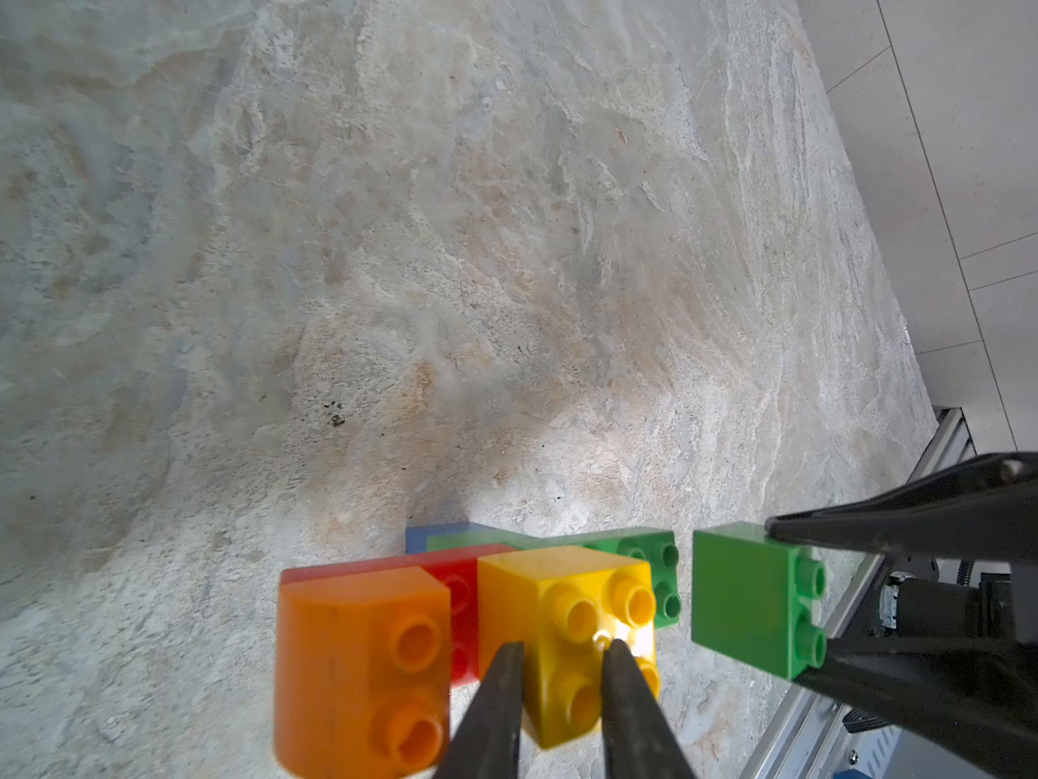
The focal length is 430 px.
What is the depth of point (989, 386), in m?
0.538
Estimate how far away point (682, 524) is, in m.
0.294
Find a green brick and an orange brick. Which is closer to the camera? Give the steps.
Green brick: pixel (757, 577), depth ≈ 12.3 cm
Orange brick: pixel (363, 642), depth ≈ 7.5 cm
Depths: 7.5 < 12.3
Closer: orange brick
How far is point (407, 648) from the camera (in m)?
0.078
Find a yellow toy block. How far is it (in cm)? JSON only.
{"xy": [562, 598], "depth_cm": 8.6}
